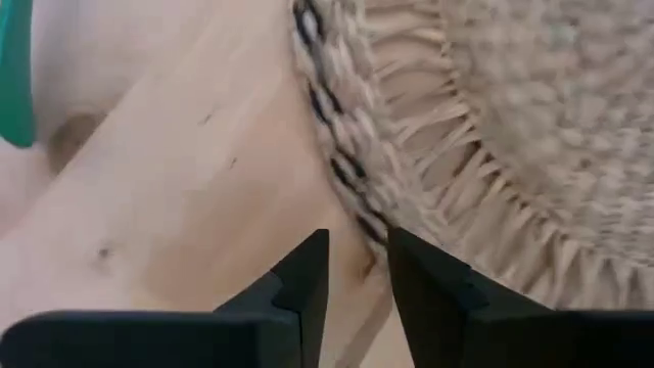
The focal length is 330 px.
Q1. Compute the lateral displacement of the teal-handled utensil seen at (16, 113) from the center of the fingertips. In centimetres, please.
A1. Left 11.3 cm.

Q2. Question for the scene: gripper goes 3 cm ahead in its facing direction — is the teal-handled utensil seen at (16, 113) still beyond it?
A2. Nope.

